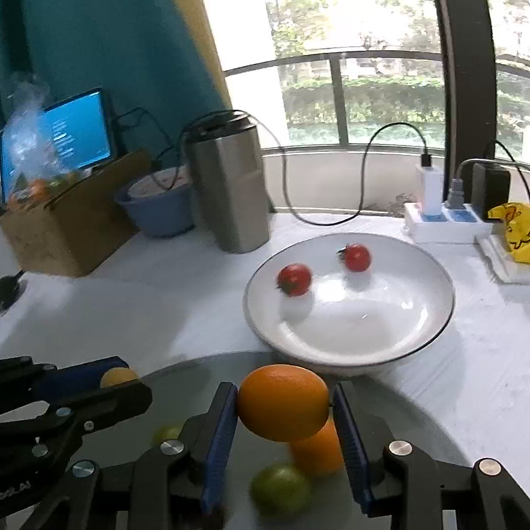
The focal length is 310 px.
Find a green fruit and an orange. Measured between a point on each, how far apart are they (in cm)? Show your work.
Green fruit: pixel (279, 488), depth ≈ 13.3 cm
Orange: pixel (282, 402), depth ≈ 10.7 cm
Offset across the image ≈ 5.5 cm
Depth offset = 13.3 − 10.7 = 2.6 cm
Total distance = √(offset across the image² + depth offset²) = √(5.5² + 2.6²) = 6.1 cm
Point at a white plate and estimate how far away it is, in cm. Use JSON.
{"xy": [378, 315], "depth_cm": 25.0}
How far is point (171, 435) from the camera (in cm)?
16.4
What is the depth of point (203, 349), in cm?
25.8
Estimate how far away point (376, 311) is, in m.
0.254
